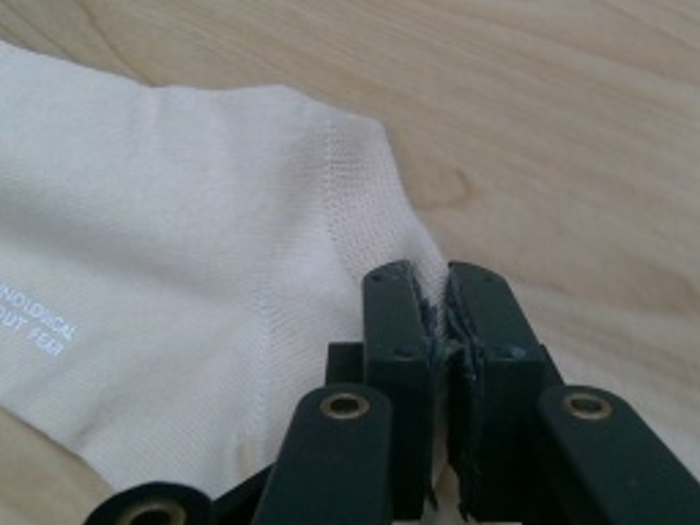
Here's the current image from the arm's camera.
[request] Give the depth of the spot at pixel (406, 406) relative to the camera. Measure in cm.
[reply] 7.5
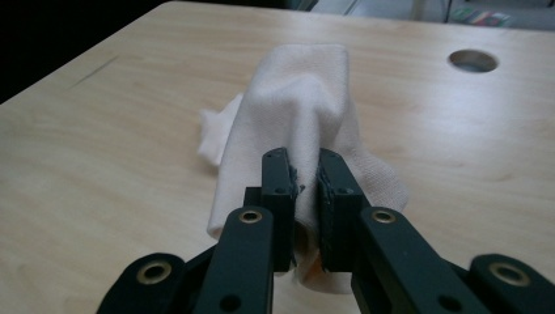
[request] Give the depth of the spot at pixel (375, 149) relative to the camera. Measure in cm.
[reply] 25.6
